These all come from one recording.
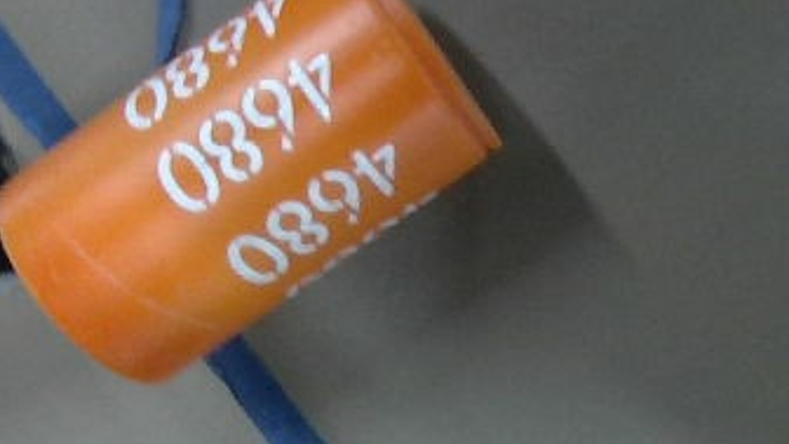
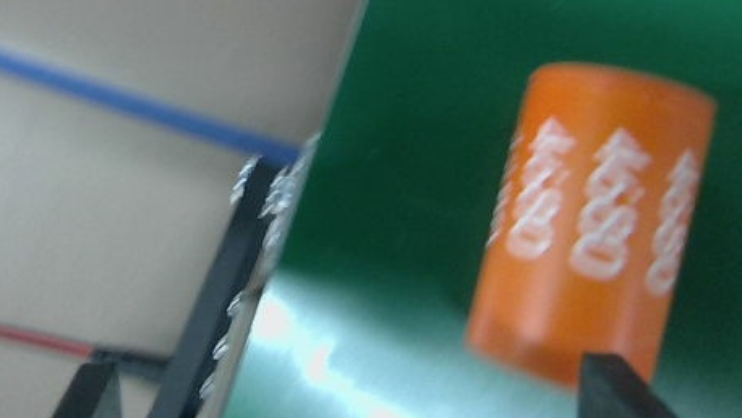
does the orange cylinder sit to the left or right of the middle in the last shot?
Right
